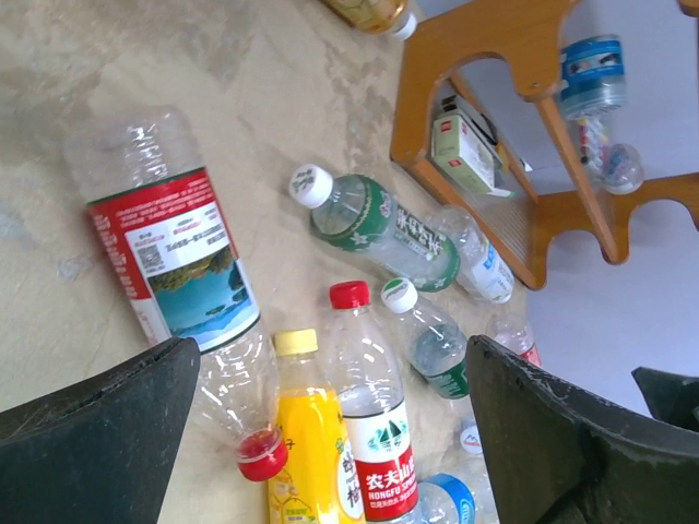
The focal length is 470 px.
How far back from the lens is point 225,83?
A. 16 centimeters B. 7 centimeters C. 34 centimeters
Answer:
C
How far back from the lens is point 238,225?
A. 72 centimeters B. 151 centimeters C. 34 centimeters
Answer:
C
How far back from the lens is point 659,427?
A. 5 centimeters B. 8 centimeters
Answer:
B
How far back from the lens is point 257,128?
A. 36 centimeters B. 17 centimeters C. 54 centimeters D. 25 centimeters
Answer:
A
How far back from the lens is point 170,334?
A. 35 centimeters B. 50 centimeters C. 24 centimeters D. 17 centimeters
Answer:
C
How far back from the lens is point 52,141?
A. 12 centimeters B. 25 centimeters C. 104 centimeters D. 50 centimeters
Answer:
B
please estimate depth for point 259,123
A. 56 centimeters B. 37 centimeters
Answer:
B
